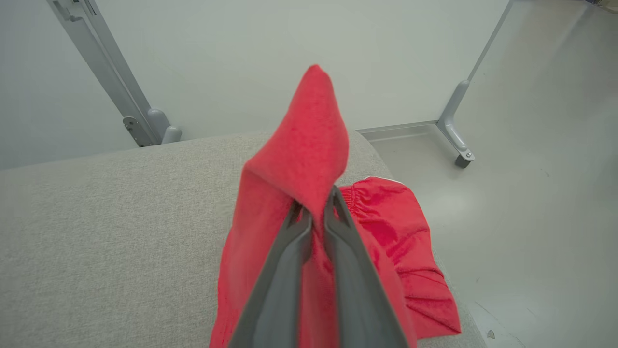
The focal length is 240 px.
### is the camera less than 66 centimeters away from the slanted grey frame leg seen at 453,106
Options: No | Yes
No

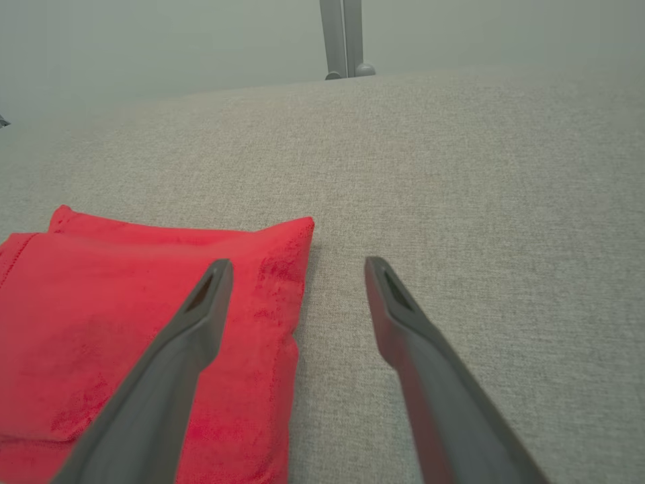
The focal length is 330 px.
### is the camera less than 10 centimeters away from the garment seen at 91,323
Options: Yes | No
No

